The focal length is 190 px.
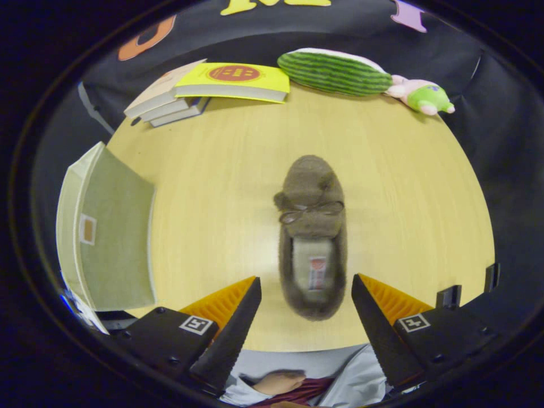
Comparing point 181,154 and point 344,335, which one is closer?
point 344,335

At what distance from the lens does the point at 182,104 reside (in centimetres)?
36.4

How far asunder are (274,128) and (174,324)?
403 millimetres

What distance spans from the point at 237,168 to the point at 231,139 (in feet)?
0.301

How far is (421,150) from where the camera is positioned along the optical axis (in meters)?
0.320

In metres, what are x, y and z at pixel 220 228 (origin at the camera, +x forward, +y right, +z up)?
(0.297, -0.087, -0.044)

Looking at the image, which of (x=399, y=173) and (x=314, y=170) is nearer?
(x=314, y=170)

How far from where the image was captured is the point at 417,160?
0.311 metres

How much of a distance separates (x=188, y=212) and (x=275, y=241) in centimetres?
16.9

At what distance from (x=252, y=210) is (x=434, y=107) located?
563 mm

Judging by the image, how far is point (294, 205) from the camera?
0.208m

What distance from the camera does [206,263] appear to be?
0.273 metres

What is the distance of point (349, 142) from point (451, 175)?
11.01 inches

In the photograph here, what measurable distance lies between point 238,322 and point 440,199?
1.358 ft

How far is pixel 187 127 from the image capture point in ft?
1.350

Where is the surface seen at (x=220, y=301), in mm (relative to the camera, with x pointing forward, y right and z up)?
(105, -38, -73)

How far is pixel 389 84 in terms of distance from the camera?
33.4cm

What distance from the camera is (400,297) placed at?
0.084 meters

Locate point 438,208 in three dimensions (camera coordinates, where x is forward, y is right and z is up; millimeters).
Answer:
(257, 322, -7)

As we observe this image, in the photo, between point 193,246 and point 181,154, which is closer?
point 193,246

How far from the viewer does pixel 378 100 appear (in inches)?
15.87
